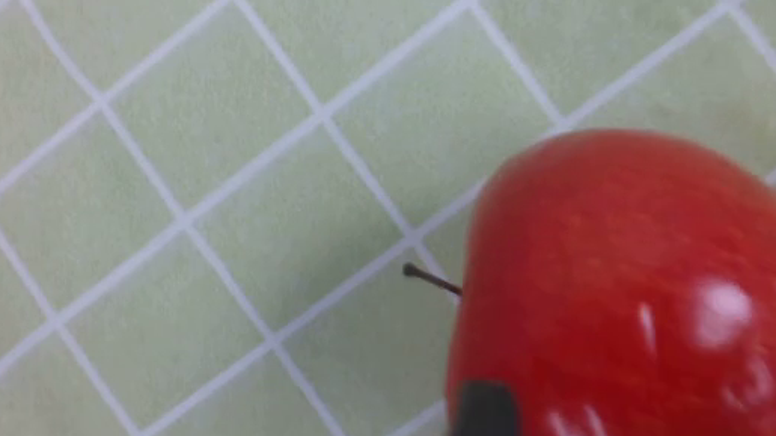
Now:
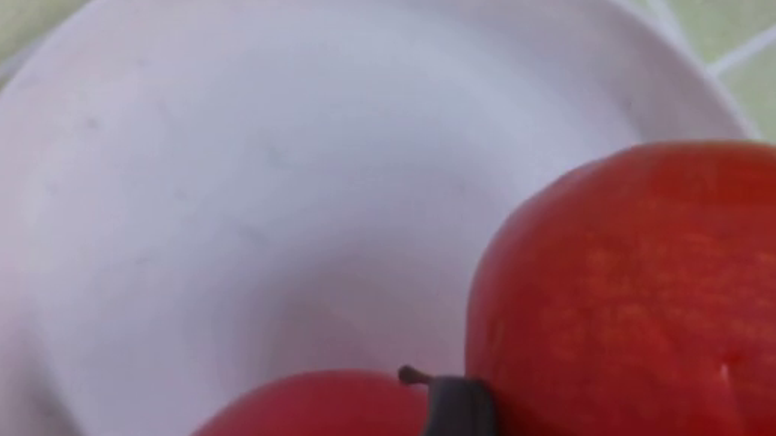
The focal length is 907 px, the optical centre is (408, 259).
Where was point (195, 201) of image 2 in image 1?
out of view
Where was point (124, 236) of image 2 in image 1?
out of view
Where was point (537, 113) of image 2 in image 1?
out of view
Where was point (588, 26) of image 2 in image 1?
out of view
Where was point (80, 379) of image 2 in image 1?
out of view
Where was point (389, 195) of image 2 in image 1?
out of view
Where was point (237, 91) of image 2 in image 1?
out of view
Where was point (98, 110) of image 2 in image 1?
out of view
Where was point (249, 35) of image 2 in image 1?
out of view
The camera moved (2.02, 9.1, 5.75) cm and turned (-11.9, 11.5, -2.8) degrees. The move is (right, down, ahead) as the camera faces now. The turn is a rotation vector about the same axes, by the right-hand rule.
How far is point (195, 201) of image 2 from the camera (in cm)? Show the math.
In image 1: out of view, so can't triangulate
Estimated depth ≈ 20.2 cm
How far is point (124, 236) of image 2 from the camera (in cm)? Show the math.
In image 1: out of view, so can't triangulate
Estimated depth ≈ 20.5 cm
